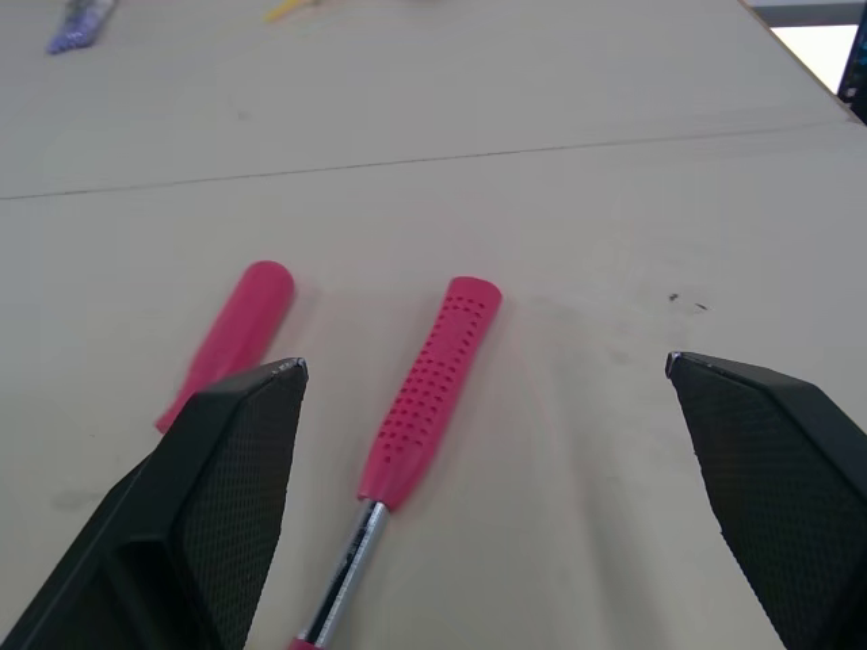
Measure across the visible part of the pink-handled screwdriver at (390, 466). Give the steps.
Actual size ≈ 1.9 cm
Opposite edges: (368, 456), (419, 479)
Size in pixels = √((419 − 368)² + (479 − 456)²) = 56 px
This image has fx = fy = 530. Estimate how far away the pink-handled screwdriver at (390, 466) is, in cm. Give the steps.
Distance from the camera = focal length × actual size ÷ size in pixels = 530 × 1.9 ÷ 56 = 18.0 cm
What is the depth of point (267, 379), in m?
0.083
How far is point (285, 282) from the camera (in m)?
0.231
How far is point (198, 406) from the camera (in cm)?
7.1
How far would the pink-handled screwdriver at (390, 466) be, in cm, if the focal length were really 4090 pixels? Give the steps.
Distance from the camera = focal length × actual size ÷ size in pixels = 4090 × 1.9 ÷ 56 = 138.8 cm
